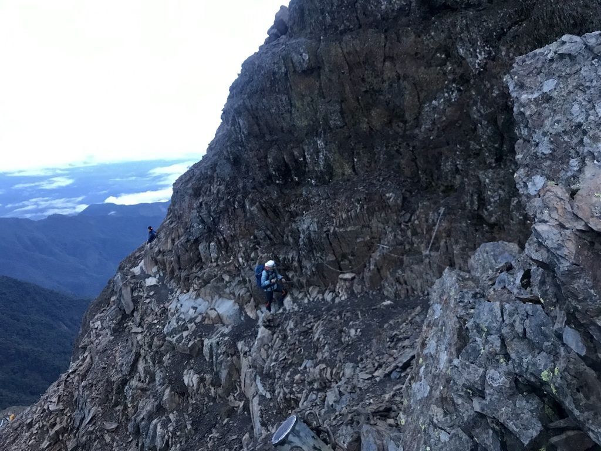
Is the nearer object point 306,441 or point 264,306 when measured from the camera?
point 306,441

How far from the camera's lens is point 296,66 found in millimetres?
19891

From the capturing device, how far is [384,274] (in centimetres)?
1759

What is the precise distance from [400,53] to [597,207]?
44.6ft

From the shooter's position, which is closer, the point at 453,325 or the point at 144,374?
the point at 453,325

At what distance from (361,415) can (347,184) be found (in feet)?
35.4

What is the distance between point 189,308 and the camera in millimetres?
23047

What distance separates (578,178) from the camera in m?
6.35

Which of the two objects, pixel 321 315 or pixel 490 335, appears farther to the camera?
pixel 321 315

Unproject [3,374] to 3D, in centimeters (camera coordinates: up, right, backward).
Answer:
(-2092, -4164, -5828)

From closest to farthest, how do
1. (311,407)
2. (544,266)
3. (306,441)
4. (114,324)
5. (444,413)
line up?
(544,266)
(444,413)
(306,441)
(311,407)
(114,324)

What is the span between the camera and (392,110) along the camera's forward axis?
18094mm

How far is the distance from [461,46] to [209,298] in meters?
16.8

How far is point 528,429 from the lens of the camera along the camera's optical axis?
6.22 metres

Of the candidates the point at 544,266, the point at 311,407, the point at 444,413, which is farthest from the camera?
the point at 311,407

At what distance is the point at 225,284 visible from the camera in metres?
22.3

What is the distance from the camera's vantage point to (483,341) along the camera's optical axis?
24.0ft

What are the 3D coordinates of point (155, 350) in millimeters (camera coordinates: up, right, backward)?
(-6838, -7964, -22812)

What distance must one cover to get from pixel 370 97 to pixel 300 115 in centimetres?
370

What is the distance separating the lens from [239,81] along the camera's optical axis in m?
23.1

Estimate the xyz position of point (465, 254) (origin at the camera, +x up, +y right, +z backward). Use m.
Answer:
(-1.08, 6.12, -15.42)

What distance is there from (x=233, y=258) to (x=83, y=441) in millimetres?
12684

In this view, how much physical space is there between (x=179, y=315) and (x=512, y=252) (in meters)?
17.4
